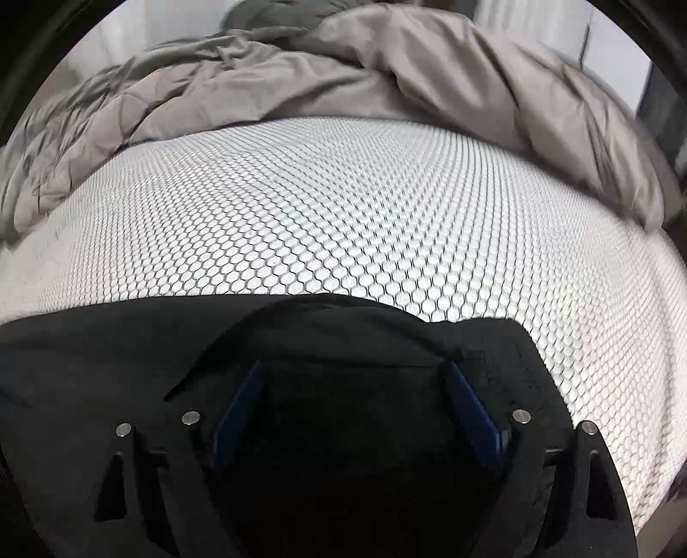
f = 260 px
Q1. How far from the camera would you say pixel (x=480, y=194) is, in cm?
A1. 26.4 cm.

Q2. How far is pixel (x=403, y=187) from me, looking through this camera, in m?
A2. 0.258 m.

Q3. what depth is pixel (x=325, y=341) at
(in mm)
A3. 128 mm.

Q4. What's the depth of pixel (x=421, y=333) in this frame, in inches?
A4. 5.3 in.

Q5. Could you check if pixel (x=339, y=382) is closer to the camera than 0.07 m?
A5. No.

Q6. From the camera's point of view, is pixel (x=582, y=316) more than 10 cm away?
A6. Yes.

